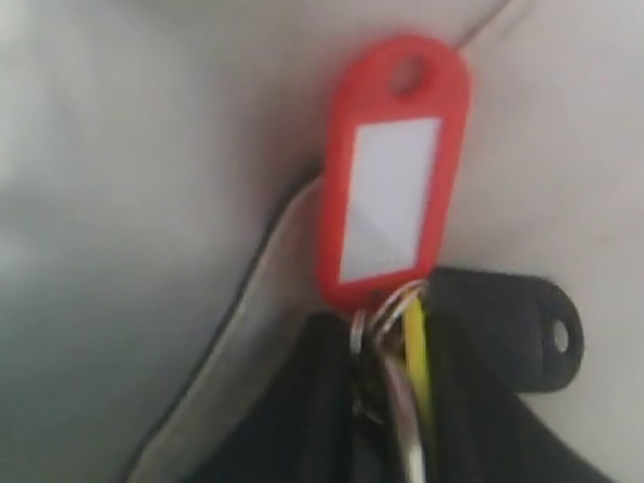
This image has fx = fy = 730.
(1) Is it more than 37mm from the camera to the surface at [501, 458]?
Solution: yes
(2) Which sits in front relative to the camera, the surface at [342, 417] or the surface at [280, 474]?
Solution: surface at [280, 474]
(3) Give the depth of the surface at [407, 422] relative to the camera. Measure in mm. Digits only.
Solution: 99
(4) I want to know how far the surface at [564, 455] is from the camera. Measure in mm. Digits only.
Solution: 77
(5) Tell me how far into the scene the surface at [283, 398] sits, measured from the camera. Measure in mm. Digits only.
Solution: 93
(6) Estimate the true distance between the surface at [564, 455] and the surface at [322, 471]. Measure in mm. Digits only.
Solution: 25
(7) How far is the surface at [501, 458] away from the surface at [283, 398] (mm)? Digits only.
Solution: 28
